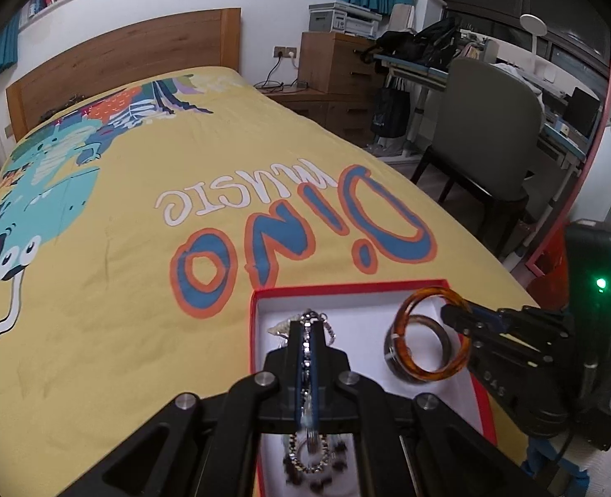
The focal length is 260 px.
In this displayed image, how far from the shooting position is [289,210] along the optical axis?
346 mm

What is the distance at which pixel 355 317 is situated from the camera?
0.250 meters

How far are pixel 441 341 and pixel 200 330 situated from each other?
248 mm

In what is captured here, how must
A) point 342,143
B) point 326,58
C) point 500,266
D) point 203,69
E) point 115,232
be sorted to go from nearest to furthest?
point 115,232, point 500,266, point 342,143, point 203,69, point 326,58

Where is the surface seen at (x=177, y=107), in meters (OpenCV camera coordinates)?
(-0.471, -0.527, 0.754)

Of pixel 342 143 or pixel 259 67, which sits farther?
pixel 259 67

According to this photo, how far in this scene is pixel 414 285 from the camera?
247mm

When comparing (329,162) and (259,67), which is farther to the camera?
(259,67)

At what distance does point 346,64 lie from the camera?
4.089ft

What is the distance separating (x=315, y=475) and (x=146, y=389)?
0.538ft

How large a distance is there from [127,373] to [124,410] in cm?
3.7

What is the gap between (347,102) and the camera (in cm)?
145.3

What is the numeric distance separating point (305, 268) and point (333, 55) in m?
1.474

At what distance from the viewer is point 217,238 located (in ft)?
0.988

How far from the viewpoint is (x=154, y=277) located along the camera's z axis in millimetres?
254

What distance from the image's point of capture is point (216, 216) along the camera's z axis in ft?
1.080

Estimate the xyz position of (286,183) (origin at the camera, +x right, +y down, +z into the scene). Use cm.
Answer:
(-3.1, -10.5, 40.0)

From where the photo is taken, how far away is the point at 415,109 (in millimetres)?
1443

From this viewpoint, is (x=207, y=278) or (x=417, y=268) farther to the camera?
(x=417, y=268)

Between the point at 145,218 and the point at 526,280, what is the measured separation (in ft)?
5.380

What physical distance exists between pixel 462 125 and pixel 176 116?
97.0cm

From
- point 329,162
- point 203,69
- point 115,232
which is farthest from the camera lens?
point 203,69

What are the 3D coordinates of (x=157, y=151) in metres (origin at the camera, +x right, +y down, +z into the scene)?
(-0.341, -0.229, 0.488)
